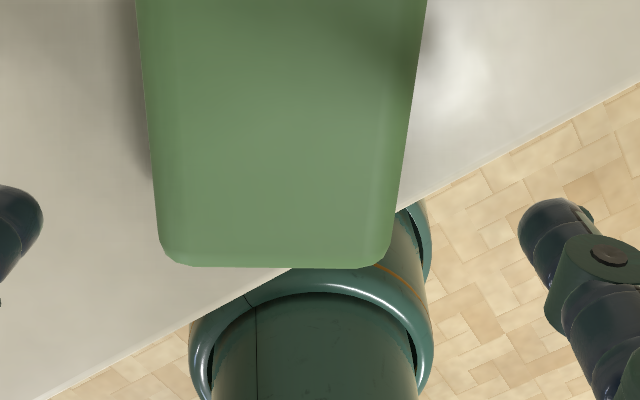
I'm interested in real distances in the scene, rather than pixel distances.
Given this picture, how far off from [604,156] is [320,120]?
1234 mm

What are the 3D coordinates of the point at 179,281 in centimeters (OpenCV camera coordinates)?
(-3.9, 2.2, 15.9)

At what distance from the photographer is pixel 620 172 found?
1.212 meters

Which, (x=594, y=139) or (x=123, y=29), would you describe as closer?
(x=123, y=29)

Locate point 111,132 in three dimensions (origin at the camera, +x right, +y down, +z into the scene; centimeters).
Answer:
(-4.9, -1.6, 13.5)

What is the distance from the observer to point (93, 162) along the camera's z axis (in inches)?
5.47

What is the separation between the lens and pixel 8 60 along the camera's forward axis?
125 millimetres

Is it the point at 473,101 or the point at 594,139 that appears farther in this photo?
the point at 594,139

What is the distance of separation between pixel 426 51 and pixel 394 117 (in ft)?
0.098

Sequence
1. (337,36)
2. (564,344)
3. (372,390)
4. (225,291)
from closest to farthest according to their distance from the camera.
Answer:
(337,36), (225,291), (372,390), (564,344)

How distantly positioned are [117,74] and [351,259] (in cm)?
6.6

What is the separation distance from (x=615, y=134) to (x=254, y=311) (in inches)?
37.85

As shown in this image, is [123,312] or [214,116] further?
[123,312]

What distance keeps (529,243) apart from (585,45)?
65 mm

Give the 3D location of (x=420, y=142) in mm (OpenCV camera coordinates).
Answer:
(25, -14, 142)

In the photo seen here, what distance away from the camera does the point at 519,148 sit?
3.832ft

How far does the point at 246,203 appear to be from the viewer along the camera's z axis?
11.5cm

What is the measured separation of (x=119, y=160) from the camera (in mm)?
139

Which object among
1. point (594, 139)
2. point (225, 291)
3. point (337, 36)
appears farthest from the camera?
point (594, 139)

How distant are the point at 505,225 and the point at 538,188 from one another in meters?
0.107

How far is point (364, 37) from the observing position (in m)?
0.099

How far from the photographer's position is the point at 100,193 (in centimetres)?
14.4

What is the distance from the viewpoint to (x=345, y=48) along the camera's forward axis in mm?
100
